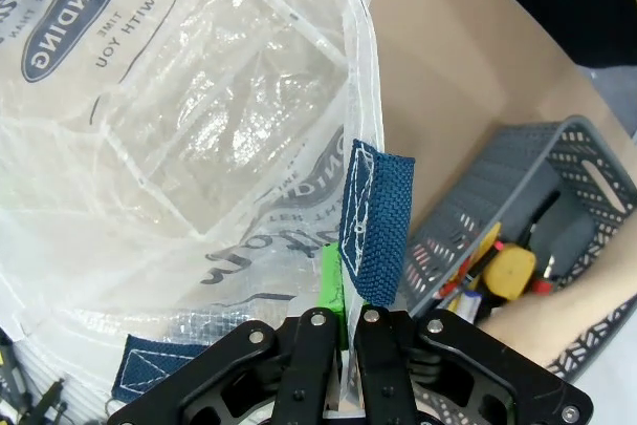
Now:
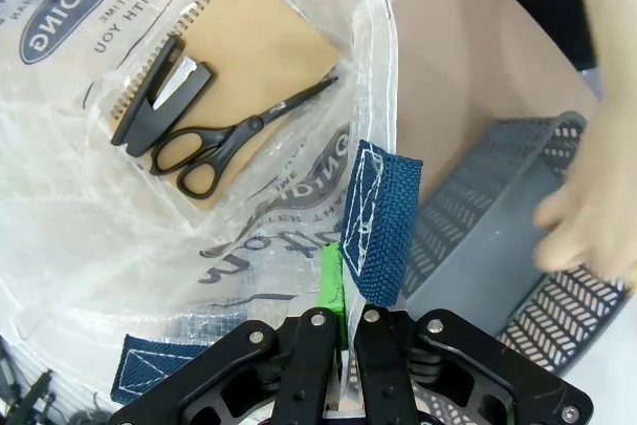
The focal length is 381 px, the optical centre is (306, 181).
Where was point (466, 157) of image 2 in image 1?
[474, 164]
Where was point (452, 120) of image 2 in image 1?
[459, 127]
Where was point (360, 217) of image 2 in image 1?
moved
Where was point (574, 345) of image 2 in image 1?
[585, 351]
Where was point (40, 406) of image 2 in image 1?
[51, 415]
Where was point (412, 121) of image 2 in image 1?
[419, 129]
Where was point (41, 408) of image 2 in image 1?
[52, 417]
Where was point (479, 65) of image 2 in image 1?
[485, 71]
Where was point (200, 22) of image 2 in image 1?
moved
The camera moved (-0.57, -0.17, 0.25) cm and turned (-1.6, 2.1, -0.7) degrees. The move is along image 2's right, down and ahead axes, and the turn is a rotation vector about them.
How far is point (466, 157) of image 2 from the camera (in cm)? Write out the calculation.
In image 1: (474, 164)
Lens distortion: too large to triangulate
Estimated depth: about 38.5 cm
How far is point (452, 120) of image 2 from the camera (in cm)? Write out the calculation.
In image 1: (459, 127)
Lens distortion: too large to triangulate
Estimated depth: about 38.1 cm
